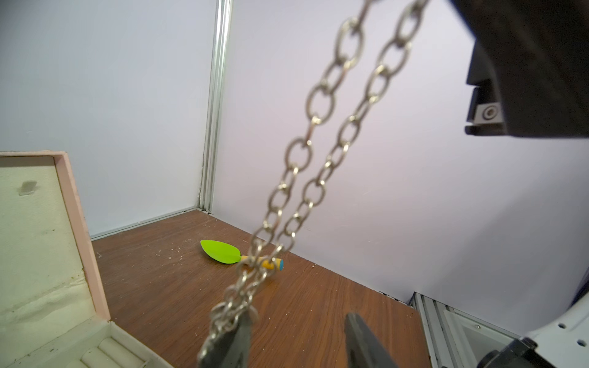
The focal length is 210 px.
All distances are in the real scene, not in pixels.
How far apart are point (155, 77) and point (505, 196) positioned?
0.826 meters

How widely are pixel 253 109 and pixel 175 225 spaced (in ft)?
1.245

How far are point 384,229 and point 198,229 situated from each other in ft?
1.633

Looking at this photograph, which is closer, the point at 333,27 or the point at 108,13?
the point at 108,13

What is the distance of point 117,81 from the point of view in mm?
430

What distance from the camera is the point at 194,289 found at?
0.378 meters

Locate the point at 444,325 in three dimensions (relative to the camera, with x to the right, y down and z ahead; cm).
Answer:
(33.4, 27.4, 46.0)

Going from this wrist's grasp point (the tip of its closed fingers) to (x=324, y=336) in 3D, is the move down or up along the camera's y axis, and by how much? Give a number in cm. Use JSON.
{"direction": "down", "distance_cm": 18.1}

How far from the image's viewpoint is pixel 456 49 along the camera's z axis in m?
0.421

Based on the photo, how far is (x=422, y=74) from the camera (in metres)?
0.451

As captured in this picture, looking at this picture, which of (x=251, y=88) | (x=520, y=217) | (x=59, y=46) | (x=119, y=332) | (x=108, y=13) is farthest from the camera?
(x=251, y=88)

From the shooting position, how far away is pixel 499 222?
0.447 meters

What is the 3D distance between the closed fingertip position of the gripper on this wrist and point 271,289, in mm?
365

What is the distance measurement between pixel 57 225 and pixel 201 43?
561 millimetres

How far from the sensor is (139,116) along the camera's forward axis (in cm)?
48.7

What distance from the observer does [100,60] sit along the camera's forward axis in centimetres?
39.8

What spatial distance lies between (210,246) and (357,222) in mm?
382

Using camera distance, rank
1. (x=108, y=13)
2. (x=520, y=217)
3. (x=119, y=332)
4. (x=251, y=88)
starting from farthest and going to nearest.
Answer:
1. (x=251, y=88)
2. (x=520, y=217)
3. (x=108, y=13)
4. (x=119, y=332)

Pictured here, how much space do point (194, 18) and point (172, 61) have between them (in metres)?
0.124

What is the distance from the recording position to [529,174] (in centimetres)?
41.5

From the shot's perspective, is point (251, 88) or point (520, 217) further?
point (251, 88)

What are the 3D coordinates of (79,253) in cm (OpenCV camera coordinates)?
(-22.8, 5.7, 21.7)

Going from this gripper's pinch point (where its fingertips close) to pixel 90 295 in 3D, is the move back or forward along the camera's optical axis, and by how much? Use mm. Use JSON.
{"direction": "forward", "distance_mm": 131}

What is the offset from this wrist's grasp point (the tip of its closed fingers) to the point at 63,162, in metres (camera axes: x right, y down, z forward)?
(-0.219, -0.080, 0.099)

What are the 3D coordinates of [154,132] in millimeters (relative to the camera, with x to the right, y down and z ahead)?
(-362, -151, 529)

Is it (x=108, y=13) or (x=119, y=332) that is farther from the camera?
(x=108, y=13)

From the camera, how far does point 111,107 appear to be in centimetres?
43.3
